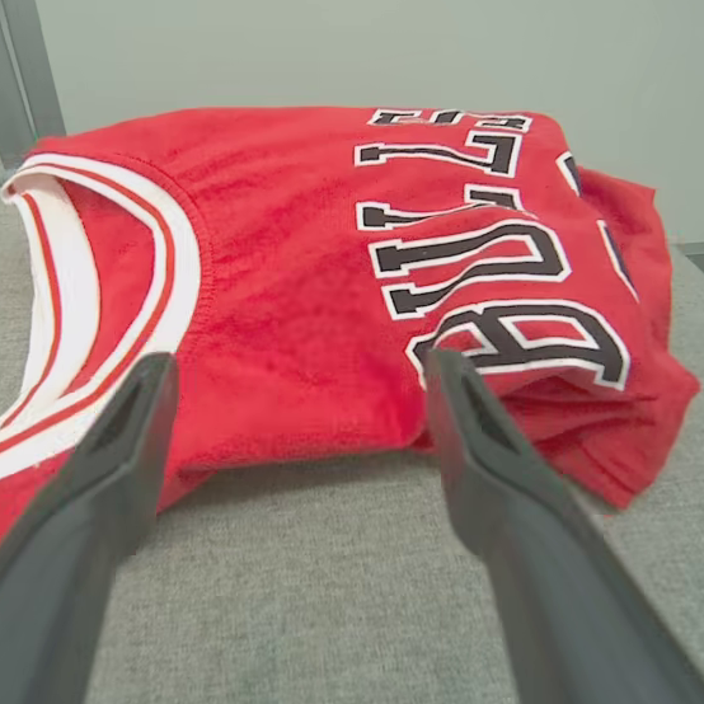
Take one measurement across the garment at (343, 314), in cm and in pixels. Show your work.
Actual size: about 22.4 cm
Edge pixels: (30, 345), (669, 282)
Size in pixels = sqrt((669 - 30)^2 + (345 - 282)^2) = 642 px
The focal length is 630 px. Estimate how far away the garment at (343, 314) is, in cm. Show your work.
Distance from the camera = focal length * actual size / size in pixels = 630 * 22.4 / 642 = 22.0 cm
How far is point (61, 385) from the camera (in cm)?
20.8
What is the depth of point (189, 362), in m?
0.196
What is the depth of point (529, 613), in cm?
6.8
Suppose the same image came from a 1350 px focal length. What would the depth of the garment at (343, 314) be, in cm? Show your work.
Distance from the camera = focal length * actual size / size in pixels = 1350 * 22.4 / 642 = 47.1 cm
